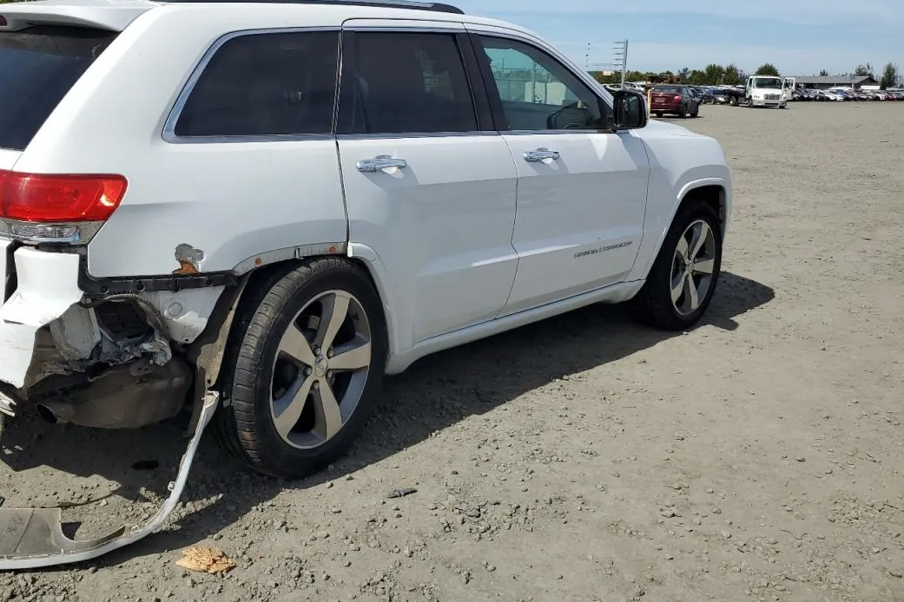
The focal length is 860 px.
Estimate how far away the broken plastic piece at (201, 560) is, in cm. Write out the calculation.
Opposite edges: (179, 558), (235, 564)
Physical size ≈ 18.5 cm
Apparent size = √((235 - 179)² + (564 - 558)²) = 56 px
Distance = focal length · physical size / apparent size = 860 · 18.5 / 56 = 284.1 cm
